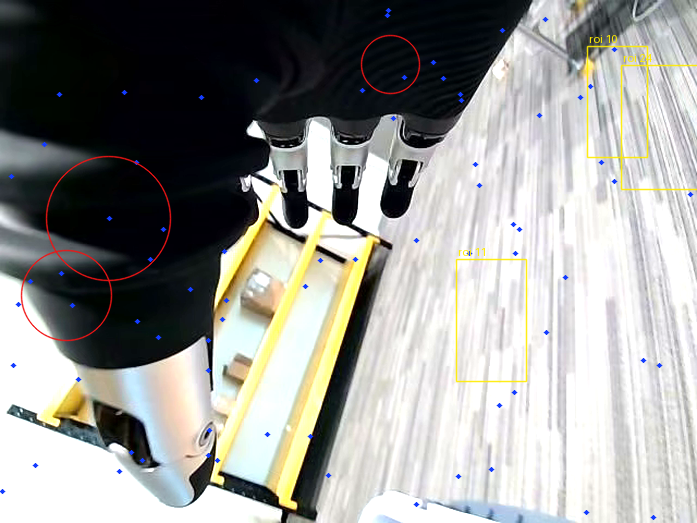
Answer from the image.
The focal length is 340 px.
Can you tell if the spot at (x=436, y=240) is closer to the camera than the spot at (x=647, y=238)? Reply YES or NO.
NO
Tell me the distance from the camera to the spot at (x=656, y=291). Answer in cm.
60 cm
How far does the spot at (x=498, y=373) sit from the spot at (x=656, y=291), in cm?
38 cm
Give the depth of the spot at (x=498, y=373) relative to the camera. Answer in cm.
87 cm
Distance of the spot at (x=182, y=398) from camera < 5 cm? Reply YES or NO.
NO
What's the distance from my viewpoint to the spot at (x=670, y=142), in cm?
70 cm
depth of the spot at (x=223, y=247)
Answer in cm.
7 cm
